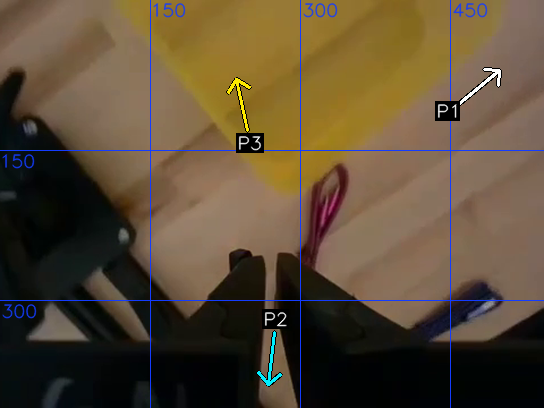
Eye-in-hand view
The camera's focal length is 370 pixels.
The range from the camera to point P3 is 11.7 in.
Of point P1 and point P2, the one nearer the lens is point P1.
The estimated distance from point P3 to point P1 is 8.8 in.
